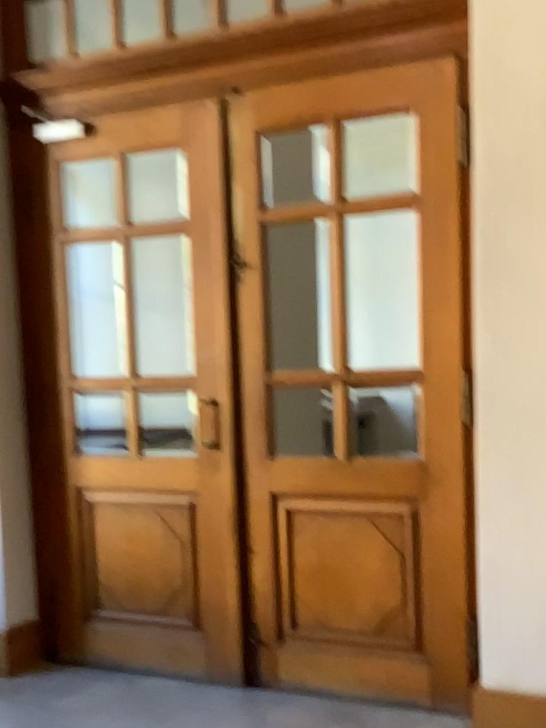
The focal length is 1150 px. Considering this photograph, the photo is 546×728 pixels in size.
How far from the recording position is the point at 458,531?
15.3 ft

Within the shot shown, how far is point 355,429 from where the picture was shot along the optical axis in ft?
16.2

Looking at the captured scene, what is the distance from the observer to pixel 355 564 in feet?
16.1

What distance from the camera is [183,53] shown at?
5113 mm

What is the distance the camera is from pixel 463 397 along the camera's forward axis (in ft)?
14.9

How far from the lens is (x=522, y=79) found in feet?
13.9

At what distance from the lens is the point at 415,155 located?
4645mm

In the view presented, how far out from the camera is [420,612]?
480cm

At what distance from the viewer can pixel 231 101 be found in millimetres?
5026
